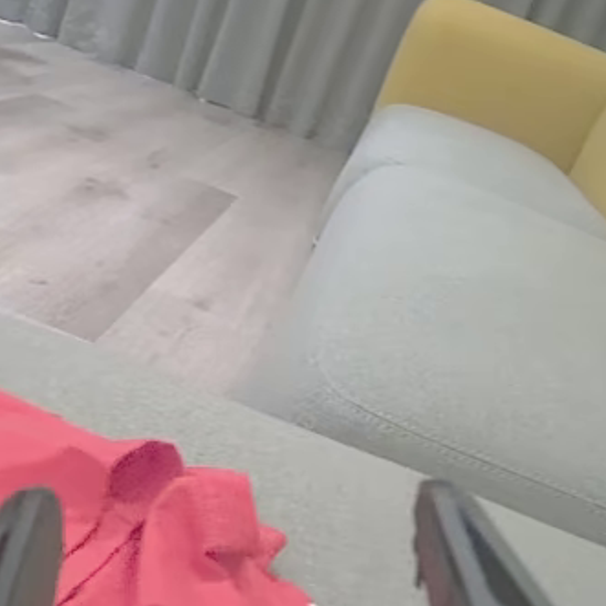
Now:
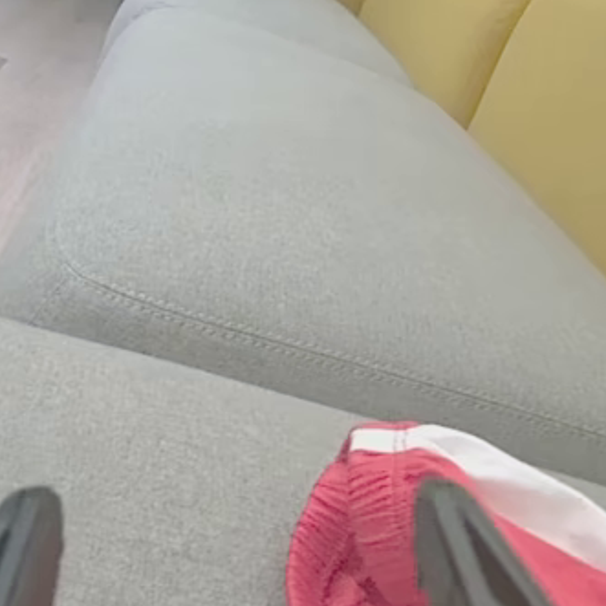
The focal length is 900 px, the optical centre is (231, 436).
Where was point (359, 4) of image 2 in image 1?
[571, 166]
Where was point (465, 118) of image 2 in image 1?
out of view
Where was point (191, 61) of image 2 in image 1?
[424, 217]
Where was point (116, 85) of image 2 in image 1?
[358, 234]
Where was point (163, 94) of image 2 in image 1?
[402, 246]
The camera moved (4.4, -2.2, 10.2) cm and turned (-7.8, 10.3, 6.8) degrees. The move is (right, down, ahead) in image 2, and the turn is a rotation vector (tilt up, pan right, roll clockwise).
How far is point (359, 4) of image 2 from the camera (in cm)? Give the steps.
Same point in image 1: (571, 166)
Lens distortion: small
Corrected for the turn = (571, 166) rotated by (7.8, -10.3, -6.8) degrees = (368, 13)
Shift in x = 368 − 359 = 9 px, too small to triangulate
Depth ≈ 252.1 cm
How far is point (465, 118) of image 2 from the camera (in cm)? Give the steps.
Same point in image 1: out of view, so can't triangulate
Depth ≈ 157.5 cm
